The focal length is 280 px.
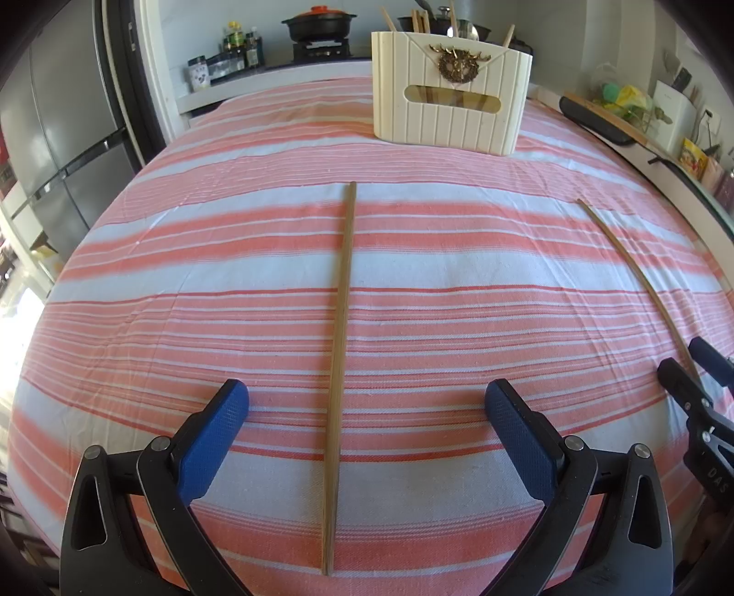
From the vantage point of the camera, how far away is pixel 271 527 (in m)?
0.076

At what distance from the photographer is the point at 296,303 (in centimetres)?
13.8

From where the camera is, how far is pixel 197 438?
2.61 inches

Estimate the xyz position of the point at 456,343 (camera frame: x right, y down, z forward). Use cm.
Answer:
(4.1, 1.8, 12.3)

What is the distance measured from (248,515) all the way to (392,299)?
0.383 feet

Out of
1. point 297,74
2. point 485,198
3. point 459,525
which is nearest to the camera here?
point 459,525

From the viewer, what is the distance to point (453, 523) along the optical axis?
7.5cm

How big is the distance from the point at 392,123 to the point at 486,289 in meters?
0.208

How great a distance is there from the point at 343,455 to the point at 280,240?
5.06 inches

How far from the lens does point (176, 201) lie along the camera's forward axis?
21.4cm

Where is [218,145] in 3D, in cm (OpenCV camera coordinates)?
(-19.1, -20.7, 29.2)

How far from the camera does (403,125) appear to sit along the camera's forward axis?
24.5cm

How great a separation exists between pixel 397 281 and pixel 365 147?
17.7 centimetres

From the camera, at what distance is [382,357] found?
120mm

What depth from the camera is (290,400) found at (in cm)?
10.8

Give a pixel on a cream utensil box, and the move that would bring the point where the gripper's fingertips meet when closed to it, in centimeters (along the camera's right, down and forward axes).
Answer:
(449, 109), offset (8.3, -22.5, 9.1)

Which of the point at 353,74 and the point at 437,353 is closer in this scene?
the point at 437,353

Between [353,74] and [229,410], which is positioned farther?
[353,74]
